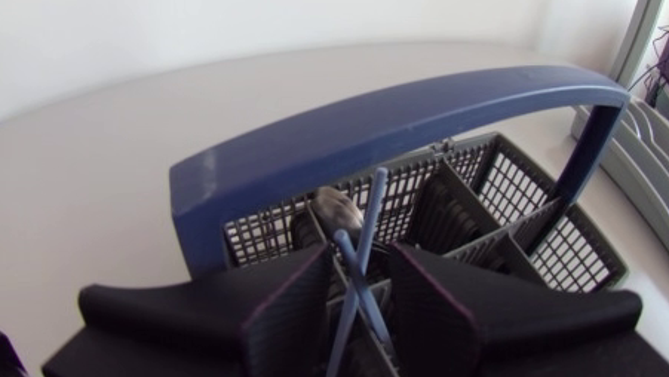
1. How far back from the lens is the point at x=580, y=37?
31.4 inches.
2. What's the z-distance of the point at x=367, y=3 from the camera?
22.4 inches.
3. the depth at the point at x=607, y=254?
6.4 inches.
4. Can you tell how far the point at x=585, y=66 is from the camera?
35.8 inches.
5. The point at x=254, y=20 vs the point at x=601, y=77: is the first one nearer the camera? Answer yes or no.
No.
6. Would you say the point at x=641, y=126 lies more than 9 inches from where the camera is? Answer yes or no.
Yes.
